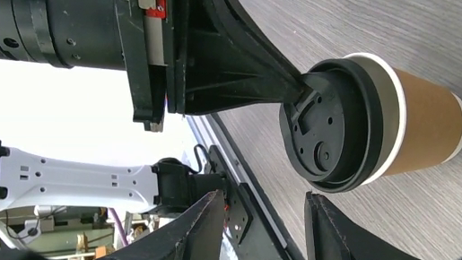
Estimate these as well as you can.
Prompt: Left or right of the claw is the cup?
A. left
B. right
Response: B.

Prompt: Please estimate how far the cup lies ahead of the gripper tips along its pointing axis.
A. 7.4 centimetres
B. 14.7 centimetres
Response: A.

